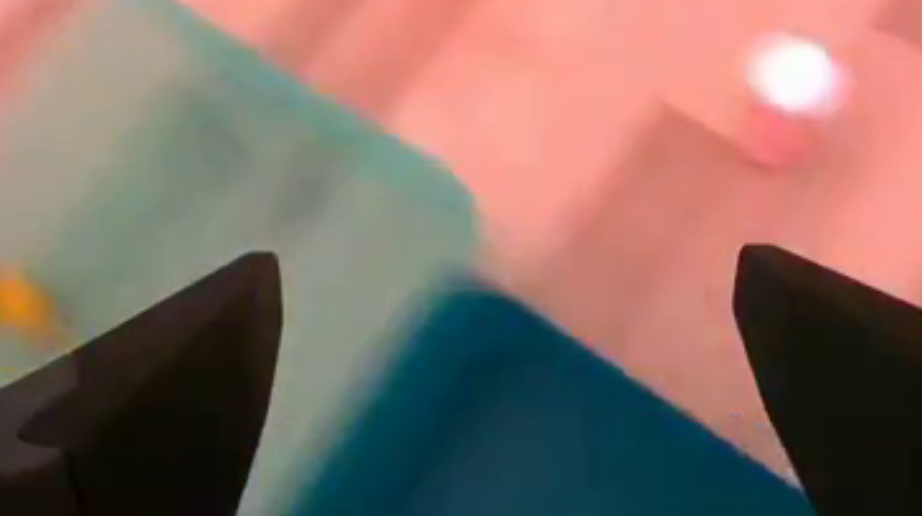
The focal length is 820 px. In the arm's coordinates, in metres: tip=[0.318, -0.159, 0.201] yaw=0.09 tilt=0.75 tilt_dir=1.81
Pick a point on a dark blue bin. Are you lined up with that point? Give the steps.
Dark blue bin: at (548, 464)
Spot straight below the gripper: (541, 411)
Offset right in the picture ≈ 0.001 m
Offset up in the picture ≈ -0.018 m
Picture right, in the arm's axes = (cos(yaw), sin(yaw)) = (cos(0.09), sin(0.09)) = (0.996, 0.090)
Picture up, in the arm's axes = (-sin(yaw), cos(yaw)) = (-0.090, 0.996)
Move = offset right * picture right + offset up * picture up = 0.001 * (0.996, 0.090) + (-0.018) * (-0.090, 0.996) = (0.003, -0.018) m
Goal = tip + move = (0.318, -0.159) + (0.003, -0.018) = (0.321, -0.177) m
Distance to move = sqrt(0.003^2 + (-0.018)^2) = 0.018 m
Lined up (within 0.02 m)? 0.018 < 0.02, so yes
